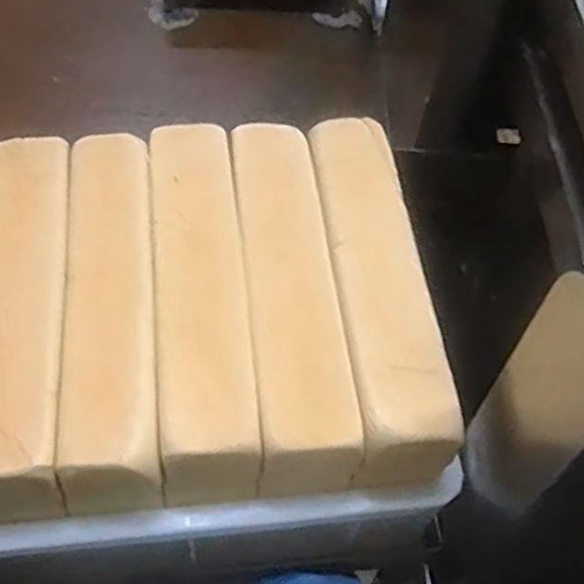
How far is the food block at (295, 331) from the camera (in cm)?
66.2
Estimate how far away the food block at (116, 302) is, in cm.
65.1
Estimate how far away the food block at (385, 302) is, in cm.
66.6
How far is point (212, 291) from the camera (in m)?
0.615
